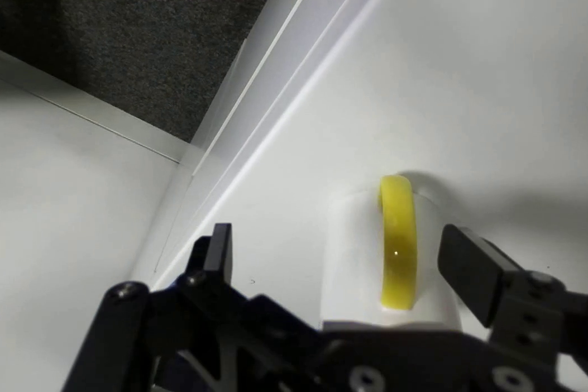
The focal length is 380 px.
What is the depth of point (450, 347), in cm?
8.0
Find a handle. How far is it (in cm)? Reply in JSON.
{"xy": [398, 244], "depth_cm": 18.3}
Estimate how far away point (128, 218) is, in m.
1.270
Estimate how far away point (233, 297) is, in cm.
10.4
